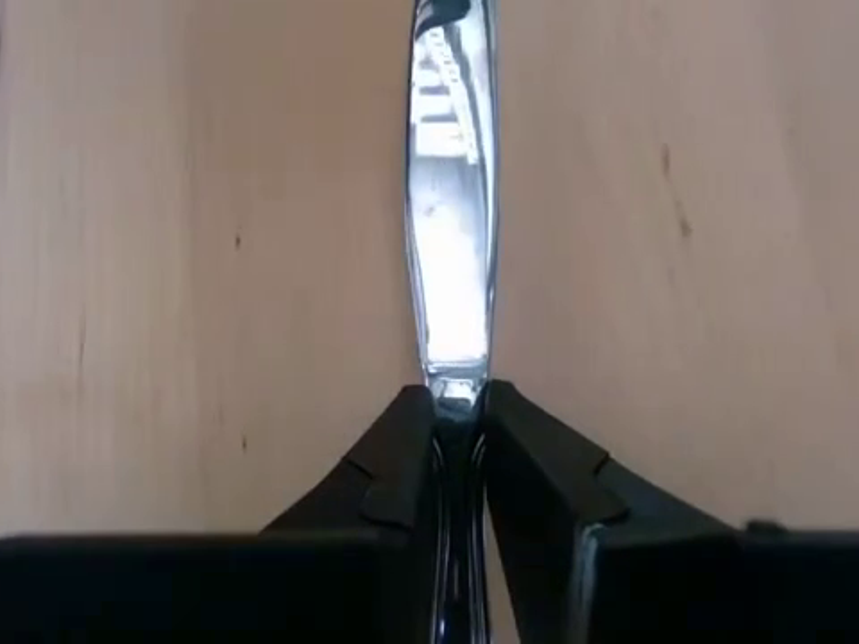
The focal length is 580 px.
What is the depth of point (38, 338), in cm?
13.5
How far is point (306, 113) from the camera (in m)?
0.143
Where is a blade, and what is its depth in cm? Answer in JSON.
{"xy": [450, 215], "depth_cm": 11.2}
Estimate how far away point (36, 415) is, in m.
0.132
